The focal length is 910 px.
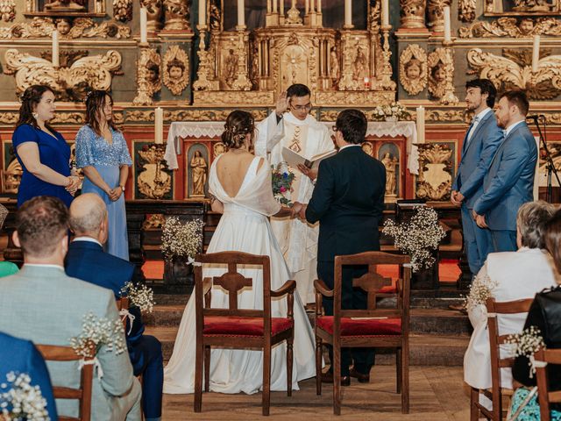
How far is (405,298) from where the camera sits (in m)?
5.43

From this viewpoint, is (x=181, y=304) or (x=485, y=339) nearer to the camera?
(x=485, y=339)

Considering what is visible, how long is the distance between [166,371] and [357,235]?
1593 millimetres

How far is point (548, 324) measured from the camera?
3494 mm

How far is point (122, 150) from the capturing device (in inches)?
274

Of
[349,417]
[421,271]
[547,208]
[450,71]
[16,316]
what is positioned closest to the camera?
[16,316]

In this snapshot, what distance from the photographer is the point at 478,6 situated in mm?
11219

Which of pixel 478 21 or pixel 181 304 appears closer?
pixel 181 304

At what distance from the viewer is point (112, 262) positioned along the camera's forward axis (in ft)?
13.4

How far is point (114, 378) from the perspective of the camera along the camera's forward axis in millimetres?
3502

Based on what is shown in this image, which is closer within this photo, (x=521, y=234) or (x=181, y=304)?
(x=521, y=234)

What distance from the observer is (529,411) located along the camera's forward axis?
3834mm

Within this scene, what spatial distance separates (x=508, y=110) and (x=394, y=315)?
1857mm

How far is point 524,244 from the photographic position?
4.55 metres

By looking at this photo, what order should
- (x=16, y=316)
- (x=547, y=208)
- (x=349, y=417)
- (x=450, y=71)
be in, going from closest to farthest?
(x=16, y=316)
(x=547, y=208)
(x=349, y=417)
(x=450, y=71)

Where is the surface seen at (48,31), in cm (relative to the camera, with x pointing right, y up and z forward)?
(-287, 222, 1125)

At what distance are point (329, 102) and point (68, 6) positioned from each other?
3560mm

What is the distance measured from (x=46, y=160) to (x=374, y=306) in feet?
8.55

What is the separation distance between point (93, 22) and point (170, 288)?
5.05 meters

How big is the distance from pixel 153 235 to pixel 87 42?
108 inches

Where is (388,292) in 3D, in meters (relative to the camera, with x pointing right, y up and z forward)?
(0.91, -0.69, 7.62)

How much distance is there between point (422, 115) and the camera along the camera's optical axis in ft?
28.0

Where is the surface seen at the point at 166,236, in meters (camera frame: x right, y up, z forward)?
(-0.86, -0.20, 6.87)
